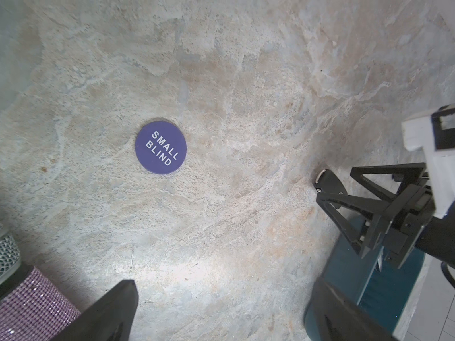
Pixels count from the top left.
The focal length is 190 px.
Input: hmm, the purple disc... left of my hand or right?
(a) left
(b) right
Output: (a)
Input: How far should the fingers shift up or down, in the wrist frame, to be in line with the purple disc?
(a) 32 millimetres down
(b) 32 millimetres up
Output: (b)
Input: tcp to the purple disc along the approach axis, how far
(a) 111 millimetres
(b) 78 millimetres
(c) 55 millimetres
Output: (a)
